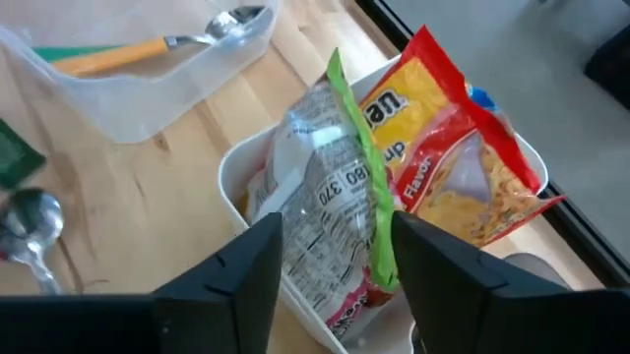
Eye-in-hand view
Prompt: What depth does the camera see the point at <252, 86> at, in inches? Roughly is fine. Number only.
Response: 12

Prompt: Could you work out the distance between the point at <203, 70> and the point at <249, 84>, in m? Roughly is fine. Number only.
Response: 0.06

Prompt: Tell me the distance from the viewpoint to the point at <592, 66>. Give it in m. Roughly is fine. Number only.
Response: 1.99

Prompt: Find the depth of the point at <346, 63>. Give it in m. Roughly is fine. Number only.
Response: 0.34

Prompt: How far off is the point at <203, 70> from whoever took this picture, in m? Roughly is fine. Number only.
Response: 0.25

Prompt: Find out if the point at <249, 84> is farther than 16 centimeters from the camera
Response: yep

